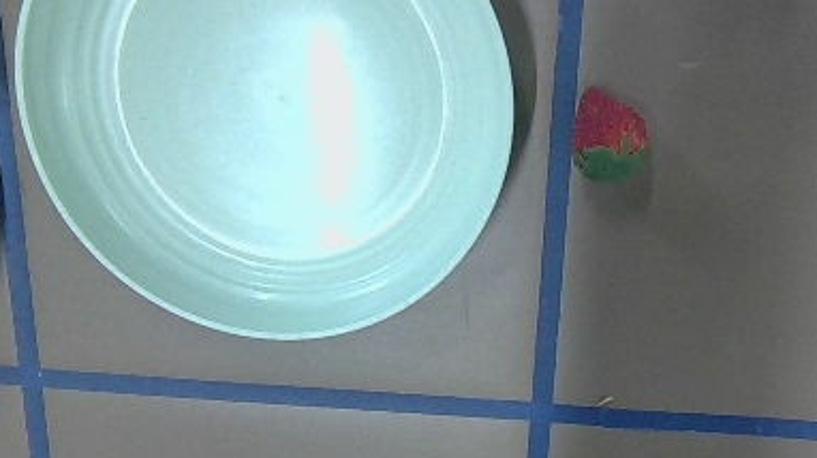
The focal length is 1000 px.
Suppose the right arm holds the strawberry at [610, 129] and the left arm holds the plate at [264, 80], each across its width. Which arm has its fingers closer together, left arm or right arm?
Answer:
right arm
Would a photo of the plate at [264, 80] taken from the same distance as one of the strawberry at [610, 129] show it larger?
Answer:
yes
